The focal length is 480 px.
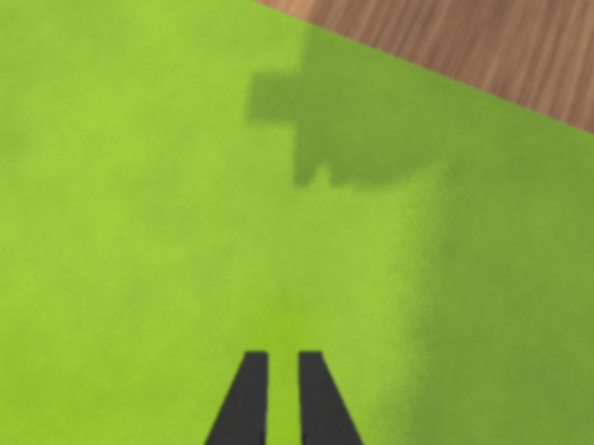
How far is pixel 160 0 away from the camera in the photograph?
19.7cm

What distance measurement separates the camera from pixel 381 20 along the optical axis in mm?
199

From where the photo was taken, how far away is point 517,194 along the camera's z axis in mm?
185

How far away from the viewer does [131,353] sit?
0.559ft

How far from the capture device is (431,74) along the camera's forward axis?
19.4 cm

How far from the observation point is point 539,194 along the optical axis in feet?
0.609

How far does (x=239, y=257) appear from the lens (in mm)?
178

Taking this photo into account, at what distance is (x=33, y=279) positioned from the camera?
0.174 m

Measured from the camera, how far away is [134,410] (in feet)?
0.549
